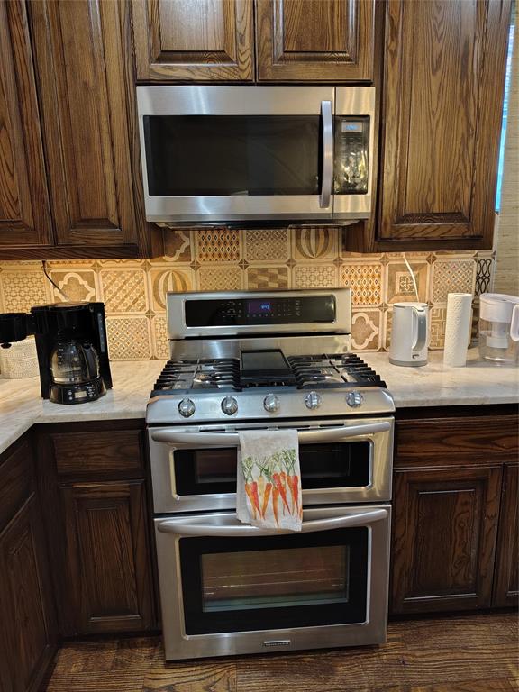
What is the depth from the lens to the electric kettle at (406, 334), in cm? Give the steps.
Edge pixels: (411, 302), (407, 366)
Actual size parallel to the image plane ≈ 25.2 cm
Size in the image = √((411 − 407)² + (366 − 302)²) = 64 px
Focal length ≈ 480 px
Distance = focal length × actual size / size in the image = 480 × 25.2 / 64 = 189.0 cm
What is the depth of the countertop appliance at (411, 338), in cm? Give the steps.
Edge pixels: (410, 302), (408, 366)
Actual size parallel to the image plane ≈ 25.3 cm
Size in the image = √((410 − 408)² + (366 − 302)²) = 64 px
Distance = focal length × actual size / size in the image = 480 × 25.3 / 64 = 189.8 cm
